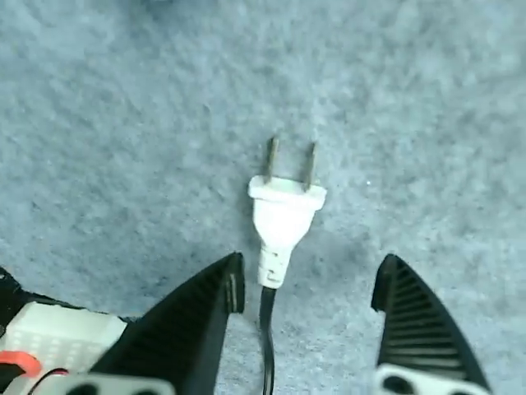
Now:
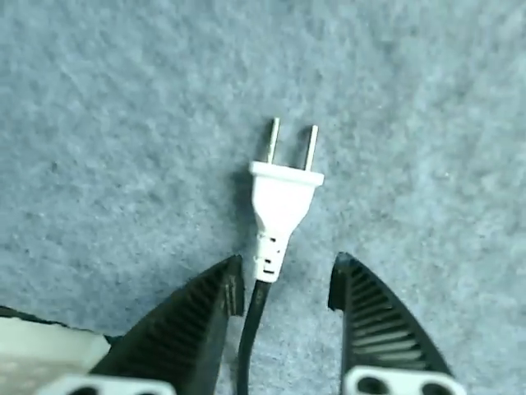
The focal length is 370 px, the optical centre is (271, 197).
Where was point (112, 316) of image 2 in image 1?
[118, 304]
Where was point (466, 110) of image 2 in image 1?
[370, 119]
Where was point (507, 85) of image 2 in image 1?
[414, 86]
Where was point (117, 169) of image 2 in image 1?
[75, 203]
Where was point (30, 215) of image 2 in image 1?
[35, 238]
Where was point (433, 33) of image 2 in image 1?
[307, 44]
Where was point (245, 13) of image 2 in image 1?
[116, 63]
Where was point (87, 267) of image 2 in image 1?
[86, 271]
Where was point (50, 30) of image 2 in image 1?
out of view
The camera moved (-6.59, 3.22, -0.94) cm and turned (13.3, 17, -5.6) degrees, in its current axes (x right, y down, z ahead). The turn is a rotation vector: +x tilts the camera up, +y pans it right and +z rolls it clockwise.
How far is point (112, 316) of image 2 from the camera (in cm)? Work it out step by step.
In image 1: (118, 304)
Lens distortion: small
Without the rotation = (118, 304) rotated by (-13.3, -17, 5.6) degrees = (-82, 415)
Shift in x = -82 − 112 = -194 px
Pixels from centre = -82 − 271 = -353 px
Depth = (focal length × move right − pixels from centre × move ahead) / shift = (370 × (-6.59) − (-353) × (-0.94)) / (-194) = (-2438.3 − 331.82) / (-194) = -2770.12 / (-194) = 14.3 cm
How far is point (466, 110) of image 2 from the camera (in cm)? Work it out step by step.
In image 1: (370, 119)
Lens distortion: small
Without the rotation = (370, 119) rotated by (-13.3, -17, 5.6) degrees = (259, 212)
Shift in x = 259 − 466 = -207 px
Pixels from centre = 259 − 271 = -12 px
Depth = (focal length × move right − pixels from centre × move ahead) / shift = (370 × (-6.59) − (-12) × (-0.94)) / (-207) = (-2438.3 − 11.28) / (-207) = -2449.58 / (-207) = 11.8 cm
